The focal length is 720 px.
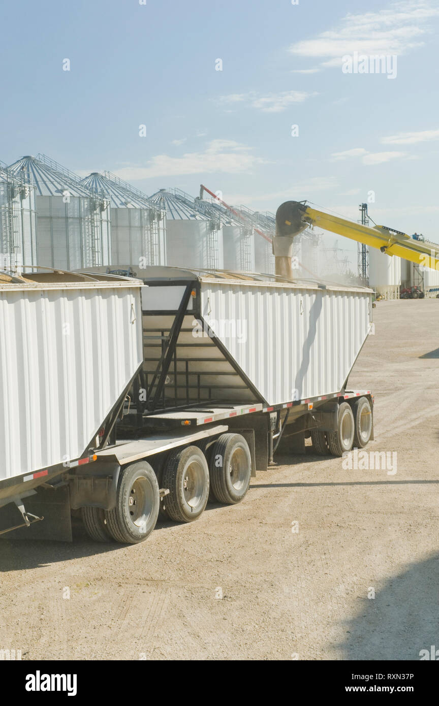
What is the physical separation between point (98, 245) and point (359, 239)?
1156 inches

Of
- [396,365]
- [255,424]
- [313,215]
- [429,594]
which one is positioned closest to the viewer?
[429,594]

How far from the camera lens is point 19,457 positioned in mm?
7109

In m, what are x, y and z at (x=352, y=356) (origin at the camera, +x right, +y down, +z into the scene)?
(2.94, 0.07, 15.95)

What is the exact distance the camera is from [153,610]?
6.95m

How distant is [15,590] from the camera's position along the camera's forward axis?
7582mm

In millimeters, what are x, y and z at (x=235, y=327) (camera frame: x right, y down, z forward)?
(245, -385, 11062)

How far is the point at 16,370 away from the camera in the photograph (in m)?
7.05

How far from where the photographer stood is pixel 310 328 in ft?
44.8

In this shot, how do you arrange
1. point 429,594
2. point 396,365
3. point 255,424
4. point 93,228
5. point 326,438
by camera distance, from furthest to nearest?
1. point 93,228
2. point 396,365
3. point 326,438
4. point 255,424
5. point 429,594

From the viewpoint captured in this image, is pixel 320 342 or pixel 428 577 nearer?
pixel 428 577

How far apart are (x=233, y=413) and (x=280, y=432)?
224 centimetres

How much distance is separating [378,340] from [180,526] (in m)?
32.9

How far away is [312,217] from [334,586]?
14.6 metres

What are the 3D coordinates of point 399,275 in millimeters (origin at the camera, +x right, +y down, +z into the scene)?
(19718, -8506, 79375)

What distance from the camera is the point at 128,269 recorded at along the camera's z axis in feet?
37.0

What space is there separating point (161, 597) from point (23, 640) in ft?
5.00

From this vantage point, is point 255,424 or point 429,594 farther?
point 255,424

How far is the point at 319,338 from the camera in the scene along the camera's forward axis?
46.1ft

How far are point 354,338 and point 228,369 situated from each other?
17.3ft

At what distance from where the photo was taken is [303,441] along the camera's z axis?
15375 millimetres

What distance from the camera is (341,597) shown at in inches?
286

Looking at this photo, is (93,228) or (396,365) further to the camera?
(93,228)
